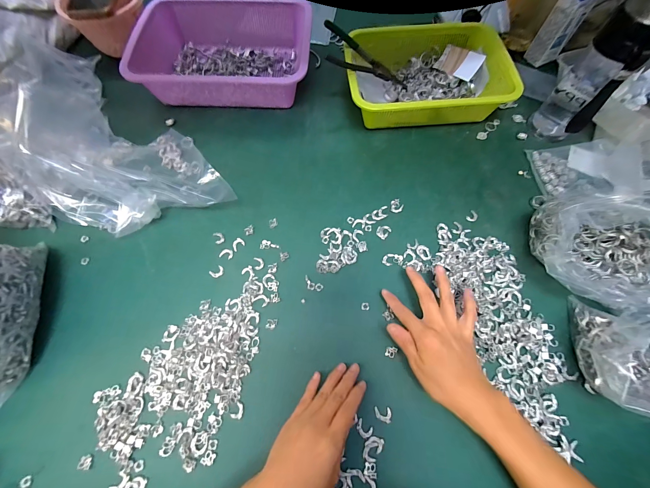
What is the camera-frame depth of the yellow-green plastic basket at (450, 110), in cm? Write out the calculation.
Opposite edges: (347, 80), (516, 68)
True span parallel to the image plane ~ 29.6 cm
Span in pixels = sqrt((516 - 347)**2 + (80 - 68)**2) = 169 px
Focal length ~ 290 px
Depth = focal length * true span / span in pixels = 290 * 29.6 / 169 = 50.8 cm
